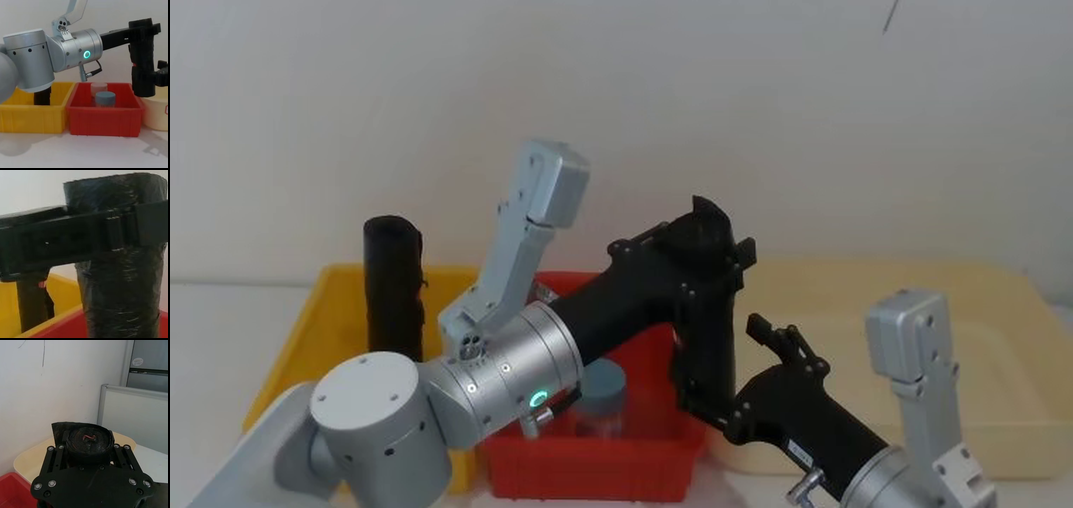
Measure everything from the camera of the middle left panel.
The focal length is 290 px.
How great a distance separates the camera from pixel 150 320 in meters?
0.150

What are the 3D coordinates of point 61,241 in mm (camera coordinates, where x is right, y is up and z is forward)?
(-8, 5, 114)

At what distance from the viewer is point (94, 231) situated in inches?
4.46

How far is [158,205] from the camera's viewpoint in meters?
0.121

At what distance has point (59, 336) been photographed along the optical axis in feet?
1.208

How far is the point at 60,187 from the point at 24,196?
0.108 metres

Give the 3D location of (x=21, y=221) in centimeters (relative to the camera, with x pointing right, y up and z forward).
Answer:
(-2.4, 1.2, 11.7)

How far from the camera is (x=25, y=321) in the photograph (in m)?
0.453

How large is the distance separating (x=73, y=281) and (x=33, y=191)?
22.4cm

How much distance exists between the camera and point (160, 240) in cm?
12.4

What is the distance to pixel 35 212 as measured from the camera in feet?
0.398

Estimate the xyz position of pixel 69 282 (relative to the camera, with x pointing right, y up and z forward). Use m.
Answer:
(-0.024, -0.049, 0.501)

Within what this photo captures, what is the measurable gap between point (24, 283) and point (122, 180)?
1.091 ft

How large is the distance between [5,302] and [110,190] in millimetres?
427

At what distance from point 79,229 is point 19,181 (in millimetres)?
558

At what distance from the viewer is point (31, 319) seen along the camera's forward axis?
0.450 meters

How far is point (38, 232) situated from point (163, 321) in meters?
0.315

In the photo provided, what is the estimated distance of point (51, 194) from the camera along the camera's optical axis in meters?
0.590
